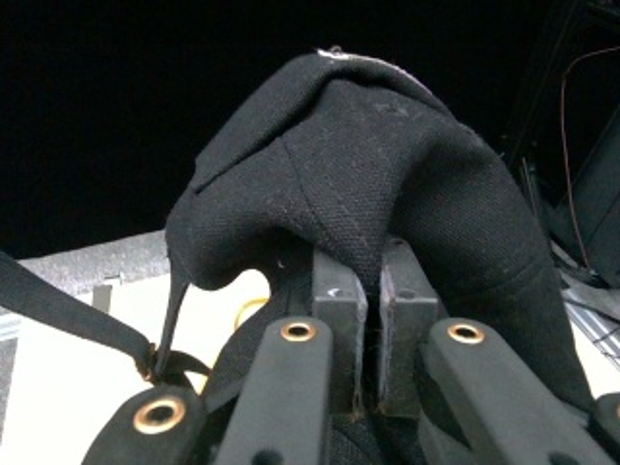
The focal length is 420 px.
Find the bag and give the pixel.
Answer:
(361, 175)

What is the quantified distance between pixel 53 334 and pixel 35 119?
26.04 inches

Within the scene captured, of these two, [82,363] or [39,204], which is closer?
[82,363]

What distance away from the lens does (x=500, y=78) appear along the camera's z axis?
4.229 ft

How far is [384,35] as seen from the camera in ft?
3.520

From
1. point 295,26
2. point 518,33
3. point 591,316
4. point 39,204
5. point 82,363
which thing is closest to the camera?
point 82,363

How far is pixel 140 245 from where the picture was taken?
125.5 centimetres

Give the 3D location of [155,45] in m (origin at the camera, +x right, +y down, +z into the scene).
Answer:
(-0.331, -0.402, 0.904)

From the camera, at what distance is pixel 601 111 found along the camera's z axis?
119.1cm

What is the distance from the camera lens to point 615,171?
121.3 cm

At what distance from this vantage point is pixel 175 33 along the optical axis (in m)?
0.901

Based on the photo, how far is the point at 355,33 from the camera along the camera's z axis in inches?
40.97

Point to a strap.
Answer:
(51, 299)

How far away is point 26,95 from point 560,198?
1546 millimetres

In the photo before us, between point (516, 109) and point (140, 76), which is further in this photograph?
point (516, 109)

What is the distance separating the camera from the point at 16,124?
3.013 feet

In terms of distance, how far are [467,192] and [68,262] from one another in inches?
51.87

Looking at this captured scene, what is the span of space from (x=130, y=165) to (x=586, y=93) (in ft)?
4.235

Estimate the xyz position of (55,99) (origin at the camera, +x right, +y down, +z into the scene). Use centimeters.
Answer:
(-55.0, -28.7, 91.0)
